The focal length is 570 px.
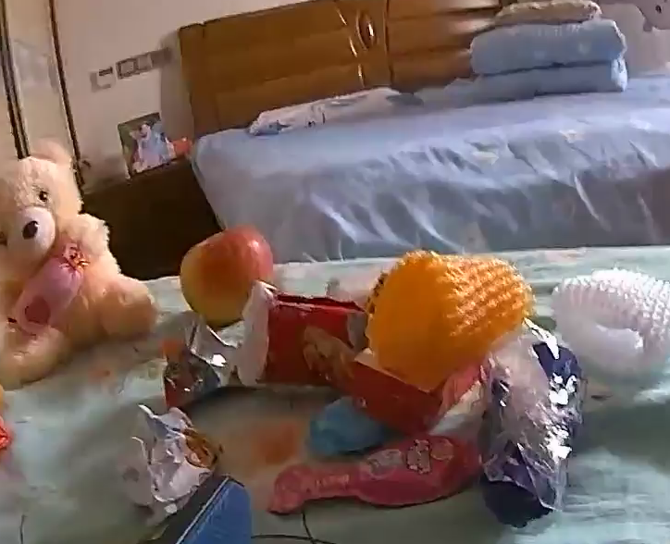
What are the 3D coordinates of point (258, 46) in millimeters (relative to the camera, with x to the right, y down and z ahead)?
(-394, -1024, 2482)

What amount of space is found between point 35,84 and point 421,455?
2199 mm

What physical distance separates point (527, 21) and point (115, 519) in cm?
191.7

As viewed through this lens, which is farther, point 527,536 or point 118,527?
point 118,527

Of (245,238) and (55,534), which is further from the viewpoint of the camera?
(245,238)

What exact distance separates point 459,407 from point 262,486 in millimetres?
121

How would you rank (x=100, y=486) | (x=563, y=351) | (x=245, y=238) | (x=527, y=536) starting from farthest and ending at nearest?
(x=245, y=238) → (x=100, y=486) → (x=563, y=351) → (x=527, y=536)

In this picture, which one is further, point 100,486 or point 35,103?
point 35,103

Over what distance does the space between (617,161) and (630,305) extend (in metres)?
0.55

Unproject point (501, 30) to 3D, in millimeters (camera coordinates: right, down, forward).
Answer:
(526, -842, 1779)

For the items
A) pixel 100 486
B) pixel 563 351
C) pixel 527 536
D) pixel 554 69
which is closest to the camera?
pixel 527 536

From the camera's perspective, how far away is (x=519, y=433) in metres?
0.23

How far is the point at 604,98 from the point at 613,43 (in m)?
0.27

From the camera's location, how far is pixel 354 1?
2.56 meters

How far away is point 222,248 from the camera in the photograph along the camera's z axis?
516mm

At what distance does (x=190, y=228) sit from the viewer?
2311mm

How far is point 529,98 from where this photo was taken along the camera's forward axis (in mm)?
1767

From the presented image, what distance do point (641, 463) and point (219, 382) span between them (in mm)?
286

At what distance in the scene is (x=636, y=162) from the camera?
74.0cm

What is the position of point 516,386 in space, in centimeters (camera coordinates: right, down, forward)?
(8.3, 5.3, 25.0)

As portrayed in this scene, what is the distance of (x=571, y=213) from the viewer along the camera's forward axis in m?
0.71

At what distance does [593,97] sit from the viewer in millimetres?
1537

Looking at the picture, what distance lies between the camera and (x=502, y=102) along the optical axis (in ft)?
5.97
